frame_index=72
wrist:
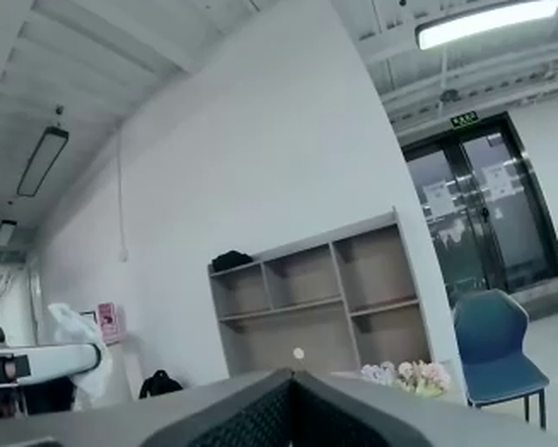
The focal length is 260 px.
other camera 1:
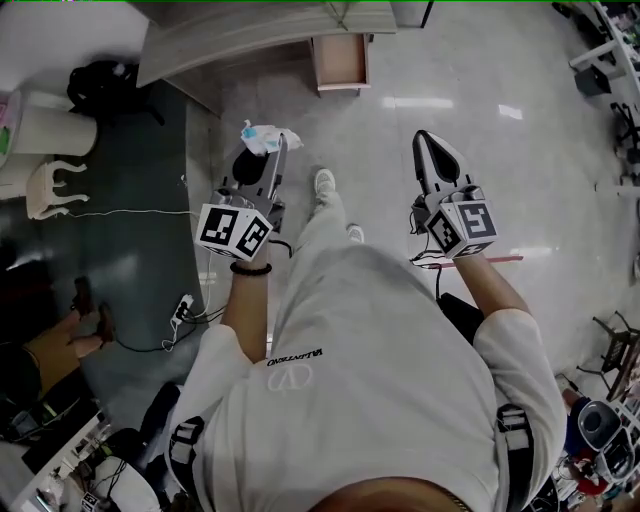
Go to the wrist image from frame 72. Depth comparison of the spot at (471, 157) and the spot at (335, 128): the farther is the spot at (471, 157).
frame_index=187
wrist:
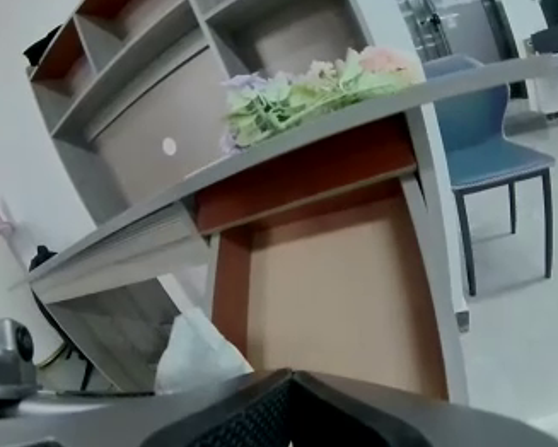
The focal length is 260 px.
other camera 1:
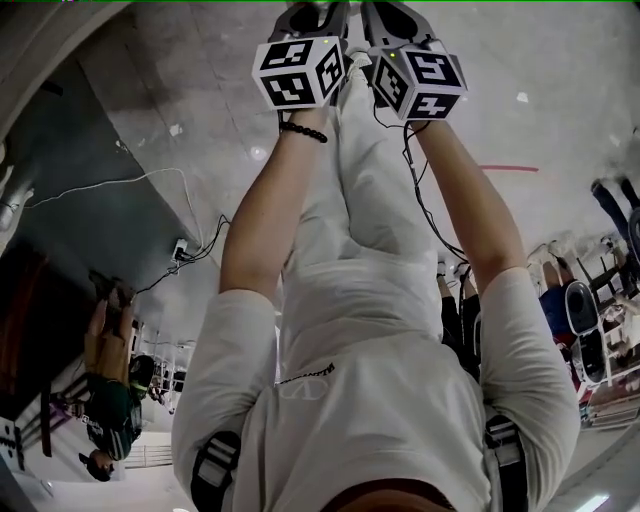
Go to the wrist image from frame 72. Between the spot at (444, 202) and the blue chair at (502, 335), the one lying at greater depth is the spot at (444, 202).
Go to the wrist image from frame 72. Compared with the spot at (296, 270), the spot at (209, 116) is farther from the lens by 0.4 m.
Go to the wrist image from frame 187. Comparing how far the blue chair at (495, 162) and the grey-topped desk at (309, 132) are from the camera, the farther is the blue chair.
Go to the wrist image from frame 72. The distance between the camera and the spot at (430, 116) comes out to 2.9 m.
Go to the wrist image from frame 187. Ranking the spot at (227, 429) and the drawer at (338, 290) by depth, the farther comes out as the drawer at (338, 290).
